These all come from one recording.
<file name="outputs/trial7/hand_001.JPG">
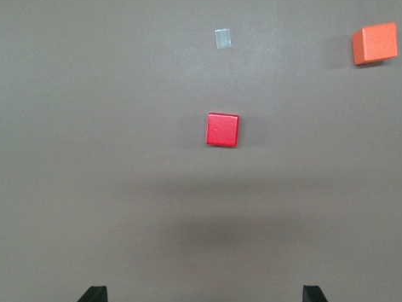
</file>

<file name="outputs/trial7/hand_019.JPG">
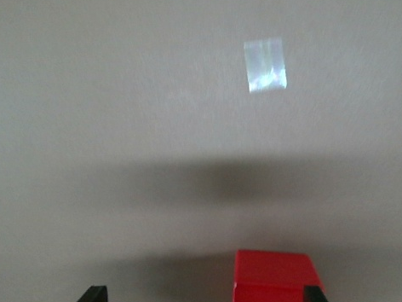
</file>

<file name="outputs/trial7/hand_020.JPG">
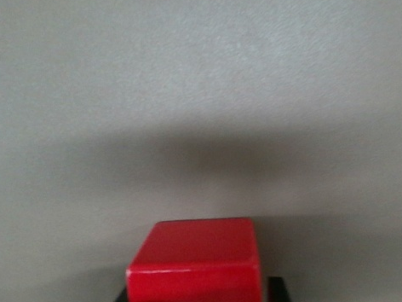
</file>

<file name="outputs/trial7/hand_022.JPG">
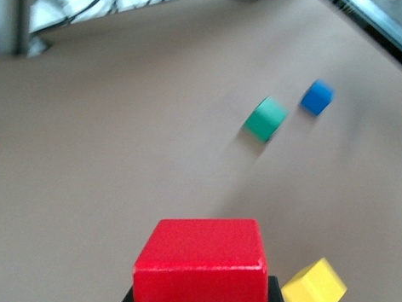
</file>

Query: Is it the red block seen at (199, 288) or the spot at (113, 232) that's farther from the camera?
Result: Measured from the camera, the farther of the red block seen at (199, 288) and the spot at (113, 232) is the spot at (113, 232).
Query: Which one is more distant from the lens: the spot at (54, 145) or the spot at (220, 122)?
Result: Seen from the camera, of the spot at (54, 145) and the spot at (220, 122) the further one is the spot at (220, 122).
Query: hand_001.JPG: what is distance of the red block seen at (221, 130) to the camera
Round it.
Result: In camera coordinates, the red block seen at (221, 130) has a depth of 0.54 meters.
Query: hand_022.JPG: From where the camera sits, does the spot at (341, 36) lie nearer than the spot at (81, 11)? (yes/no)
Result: no
